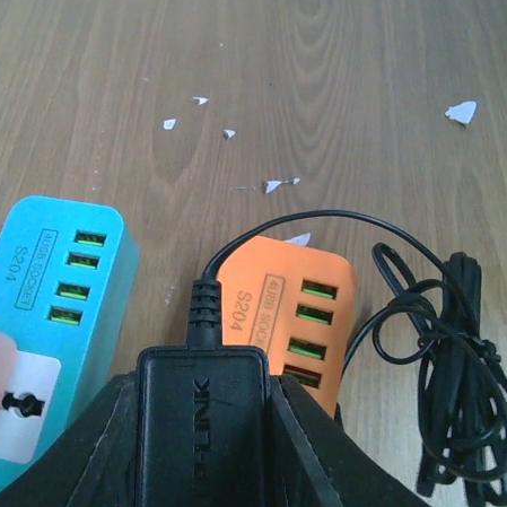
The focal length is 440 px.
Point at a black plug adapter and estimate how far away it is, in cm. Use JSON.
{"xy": [204, 425], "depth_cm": 8.0}
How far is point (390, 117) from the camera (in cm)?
22.4
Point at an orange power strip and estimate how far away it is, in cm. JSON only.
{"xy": [287, 295], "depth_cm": 15.6}
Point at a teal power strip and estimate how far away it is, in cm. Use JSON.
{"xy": [54, 289], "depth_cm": 16.3}
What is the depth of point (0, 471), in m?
0.138
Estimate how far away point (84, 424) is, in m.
0.069
